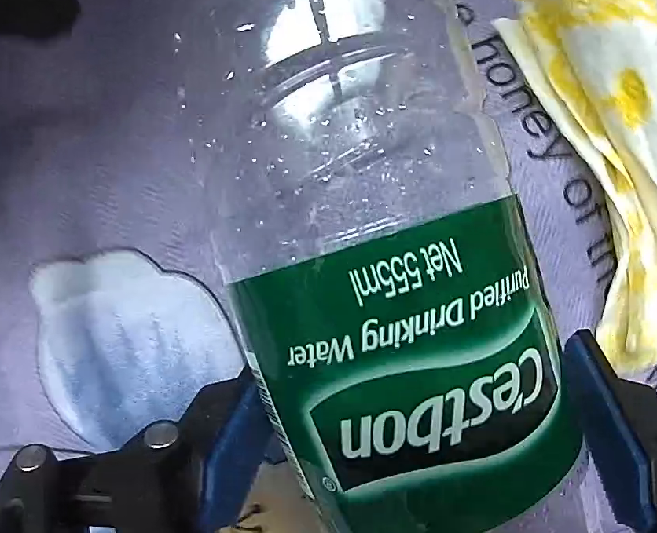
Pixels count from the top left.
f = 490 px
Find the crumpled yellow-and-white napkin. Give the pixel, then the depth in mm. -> <625, 152>, 112 mm
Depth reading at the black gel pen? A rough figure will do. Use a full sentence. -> I don't see the black gel pen anywhere in the frame.
